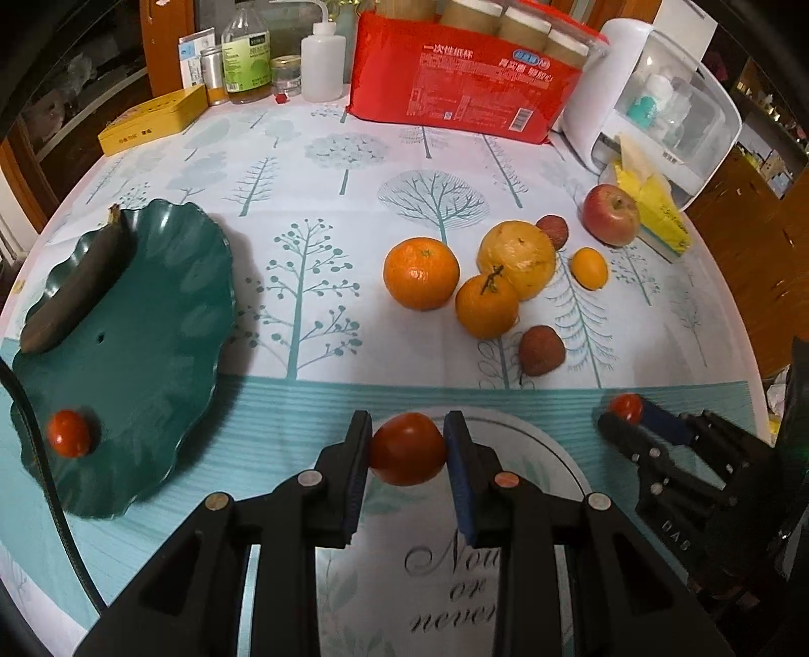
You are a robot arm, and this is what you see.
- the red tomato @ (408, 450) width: 28 mm
